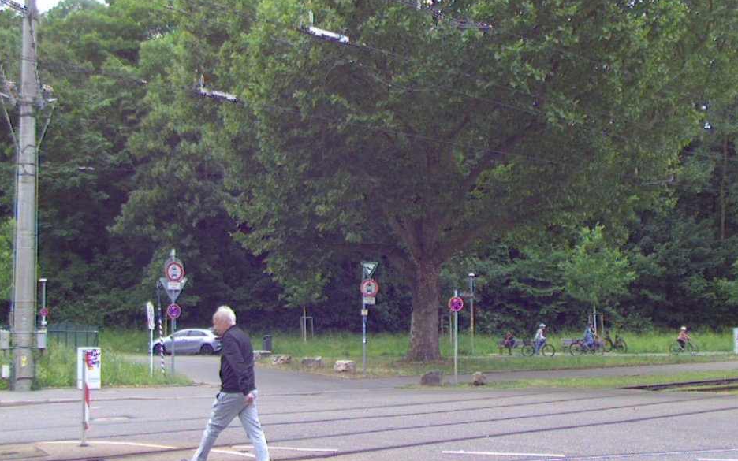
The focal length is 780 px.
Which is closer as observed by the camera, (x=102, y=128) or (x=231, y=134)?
(x=231, y=134)

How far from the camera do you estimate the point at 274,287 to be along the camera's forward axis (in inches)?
2000

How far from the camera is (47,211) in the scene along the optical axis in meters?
48.2

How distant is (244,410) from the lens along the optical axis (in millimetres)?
7726

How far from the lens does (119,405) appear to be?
47.1 ft

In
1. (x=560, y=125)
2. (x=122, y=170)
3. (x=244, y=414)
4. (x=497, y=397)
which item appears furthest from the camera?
(x=122, y=170)

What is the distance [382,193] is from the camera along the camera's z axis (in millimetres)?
27986

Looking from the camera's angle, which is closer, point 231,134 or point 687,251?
point 231,134

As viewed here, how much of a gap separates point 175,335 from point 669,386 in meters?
28.1

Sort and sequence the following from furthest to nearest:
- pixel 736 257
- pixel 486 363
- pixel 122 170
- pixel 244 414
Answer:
1. pixel 122 170
2. pixel 736 257
3. pixel 486 363
4. pixel 244 414

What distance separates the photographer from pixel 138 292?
159 ft

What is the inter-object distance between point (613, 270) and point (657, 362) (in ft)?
45.7

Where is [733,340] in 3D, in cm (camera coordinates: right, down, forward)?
(1679, 499, 3721)

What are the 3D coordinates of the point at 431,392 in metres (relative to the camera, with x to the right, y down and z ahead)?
(1.44, 3.62, 18.07)

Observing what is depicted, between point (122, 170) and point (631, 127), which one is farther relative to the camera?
point (122, 170)

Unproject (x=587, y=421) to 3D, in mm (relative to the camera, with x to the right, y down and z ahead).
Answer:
(3401, 2887, 12280)

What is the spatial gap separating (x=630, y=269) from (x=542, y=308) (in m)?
5.91

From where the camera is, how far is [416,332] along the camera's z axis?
3085 cm

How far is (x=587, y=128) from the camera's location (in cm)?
2752

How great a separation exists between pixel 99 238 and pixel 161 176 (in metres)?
10.5

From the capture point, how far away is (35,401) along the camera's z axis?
50.2 ft

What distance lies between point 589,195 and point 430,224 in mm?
6571

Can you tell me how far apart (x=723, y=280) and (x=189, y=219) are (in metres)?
31.3
